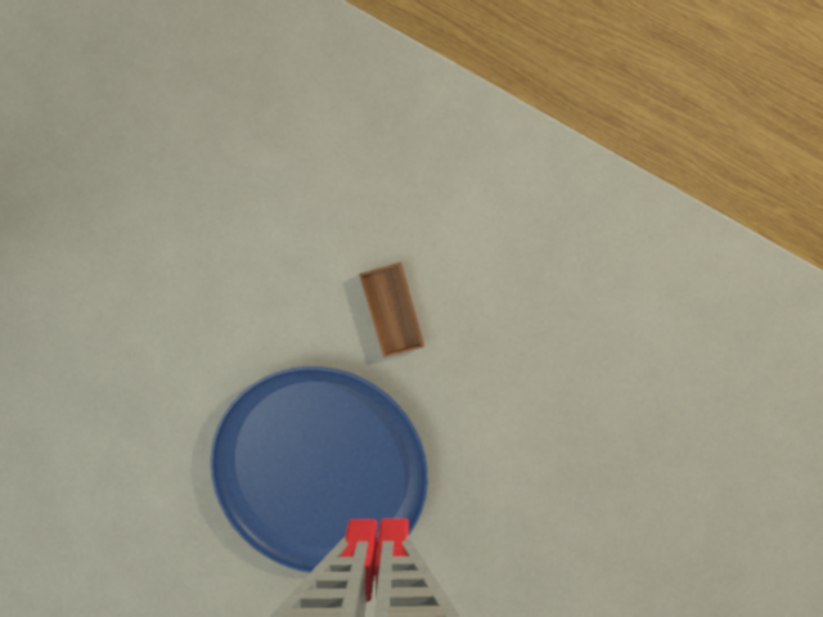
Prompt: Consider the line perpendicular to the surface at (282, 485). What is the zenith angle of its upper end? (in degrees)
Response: 0

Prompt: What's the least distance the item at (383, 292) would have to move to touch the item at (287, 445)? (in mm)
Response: 22

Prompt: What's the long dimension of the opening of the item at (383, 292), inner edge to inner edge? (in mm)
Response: 65

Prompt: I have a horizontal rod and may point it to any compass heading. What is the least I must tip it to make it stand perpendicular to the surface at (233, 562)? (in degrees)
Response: 90

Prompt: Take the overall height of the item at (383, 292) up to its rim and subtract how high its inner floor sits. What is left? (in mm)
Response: 8

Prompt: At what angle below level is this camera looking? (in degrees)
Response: 80

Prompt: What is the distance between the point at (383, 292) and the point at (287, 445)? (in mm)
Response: 155

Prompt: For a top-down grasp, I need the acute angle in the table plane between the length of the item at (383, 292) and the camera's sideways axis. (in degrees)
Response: 74

